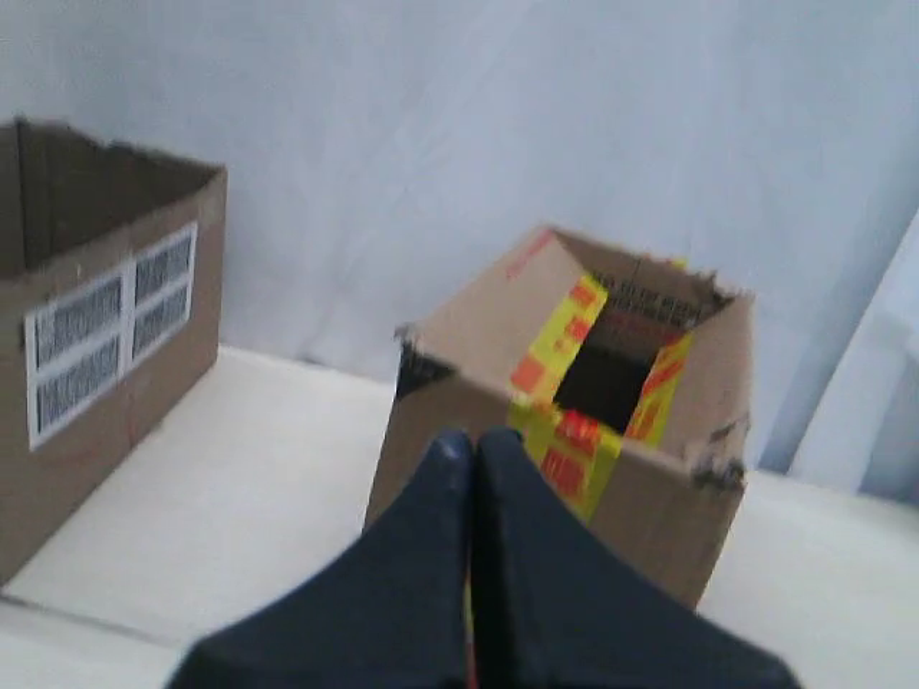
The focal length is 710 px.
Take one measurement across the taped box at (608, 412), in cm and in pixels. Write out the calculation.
Actual size ~ 17.1 cm
Endpoints: (402, 359), (741, 447)
Size in the image = sqrt((741 - 402)**2 + (447 - 359)**2) = 350 px
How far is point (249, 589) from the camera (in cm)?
48.1
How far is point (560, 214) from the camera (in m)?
0.688
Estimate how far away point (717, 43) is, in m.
0.617
